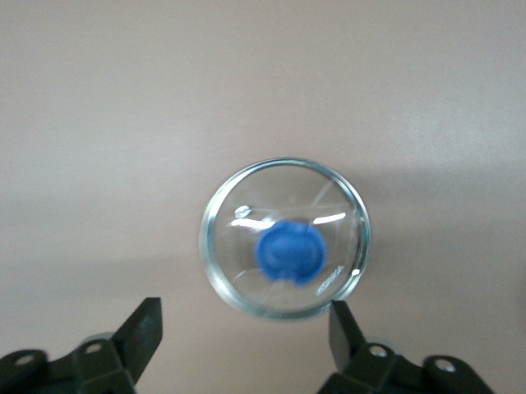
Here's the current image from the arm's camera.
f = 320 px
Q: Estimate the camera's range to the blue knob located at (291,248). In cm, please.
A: 28.0 cm
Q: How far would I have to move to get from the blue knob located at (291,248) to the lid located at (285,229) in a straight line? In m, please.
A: 0.017 m
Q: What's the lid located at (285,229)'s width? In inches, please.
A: 7.0 in
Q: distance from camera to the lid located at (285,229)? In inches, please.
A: 11.1 in
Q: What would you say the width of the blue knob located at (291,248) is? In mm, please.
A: 62 mm
